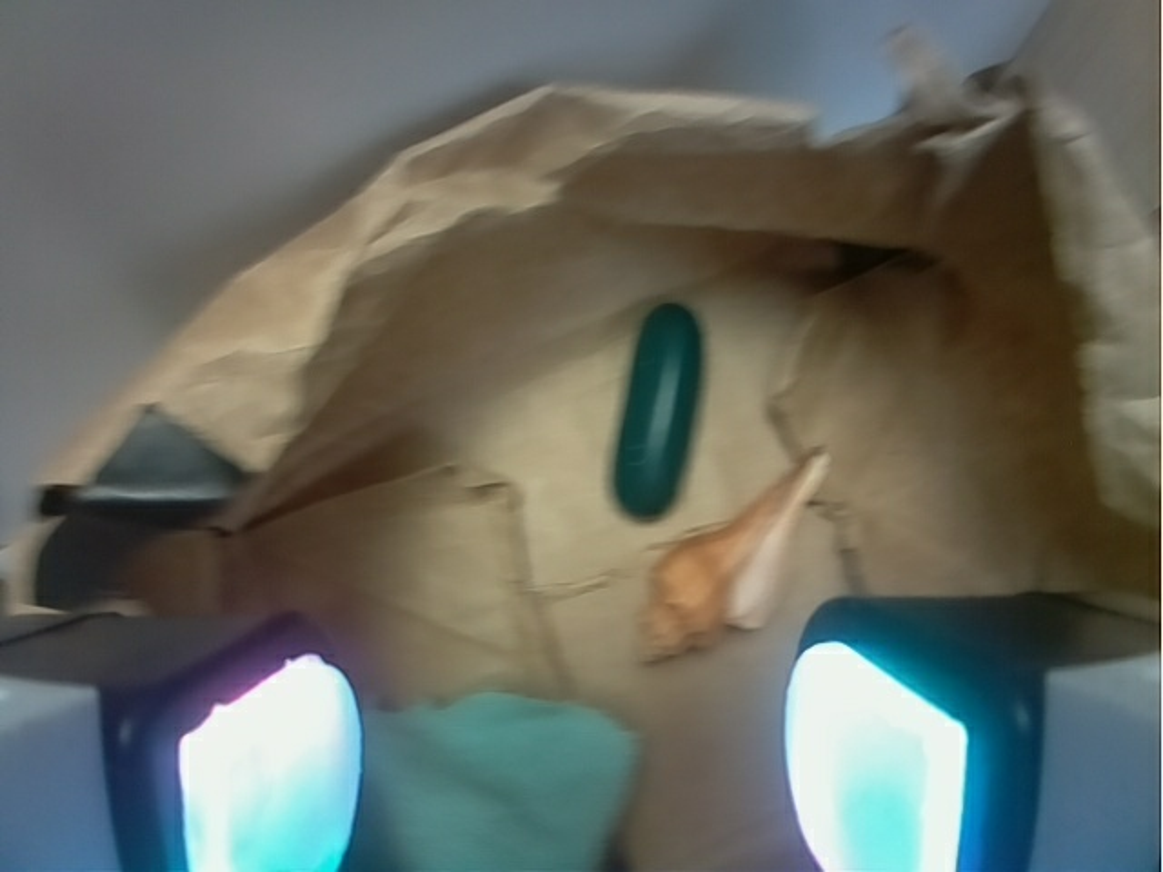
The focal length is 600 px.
Tell me how wide the dark green capsule near x=655, y=409 is.
[a] 24 millimeters
[b] 51 millimeters
Answer: a
Measure how far the shell near x=727, y=565 and the teal cloth near x=493, y=783 are from each other.
[a] 92 millimeters
[b] 24 millimeters
[c] 47 millimeters
Answer: a
Which is farther out, the dark green capsule near x=655, y=409 or the teal cloth near x=493, y=783?
[a] the dark green capsule
[b] the teal cloth
Answer: a
I need the length of the dark green capsule near x=655, y=409.
[a] 46 millimeters
[b] 29 millimeters
[c] 18 millimeters
[d] 74 millimeters
Answer: d
